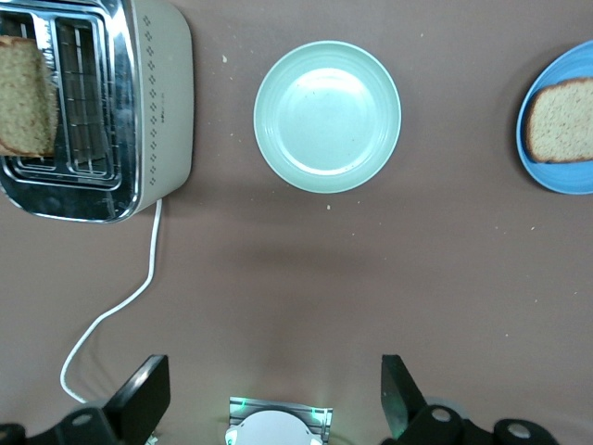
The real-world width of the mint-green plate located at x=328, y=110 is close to 19.8 centimetres.
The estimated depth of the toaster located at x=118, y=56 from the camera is 32.3 centimetres.
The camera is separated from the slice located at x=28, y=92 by 33.5 centimetres.
